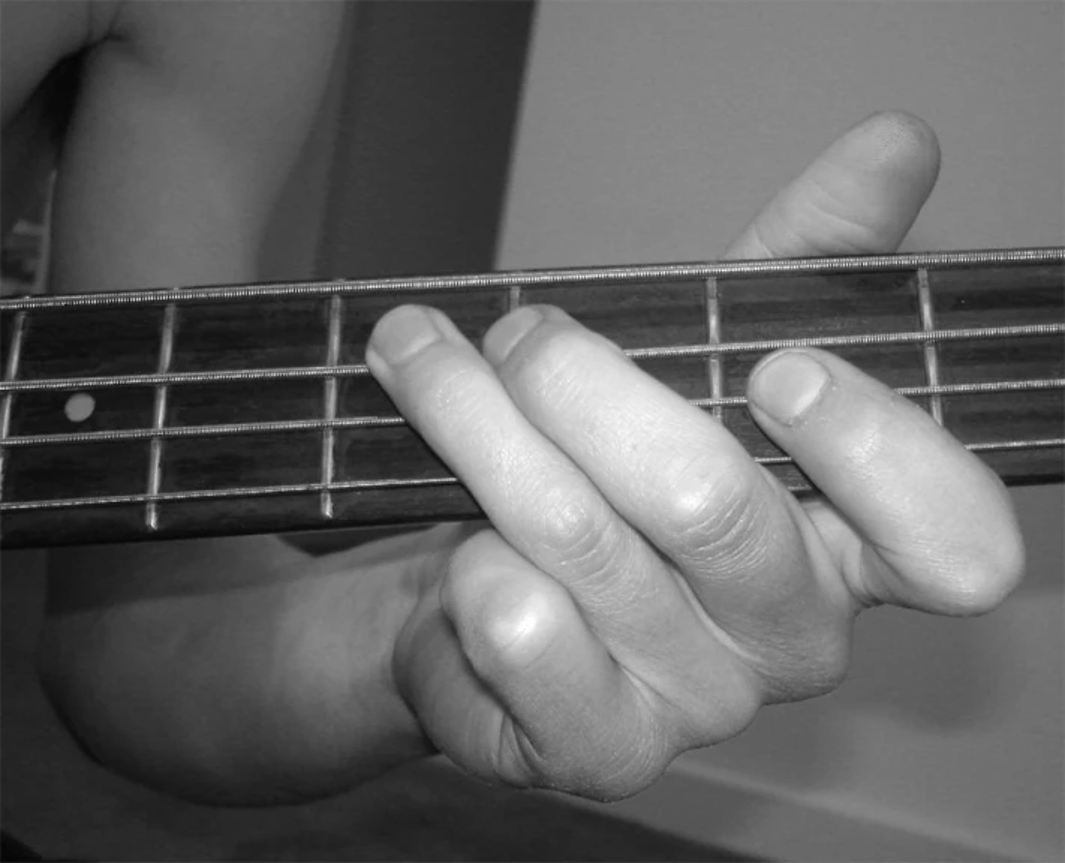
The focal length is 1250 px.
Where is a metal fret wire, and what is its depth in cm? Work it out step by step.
Position in the image: (159, 417)
Opposite edges: (150, 528), (171, 303)
Span in pixels = sqrt((171 - 150)^2 + (528 - 303)^2) = 226 px
Physical span: about 5.3 cm
Depth = focal length * physical span / span in pixels = 1250 * 5.3 / 226 = 29.3 cm
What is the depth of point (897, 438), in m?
0.266
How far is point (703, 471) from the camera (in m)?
0.262
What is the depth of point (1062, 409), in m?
0.283
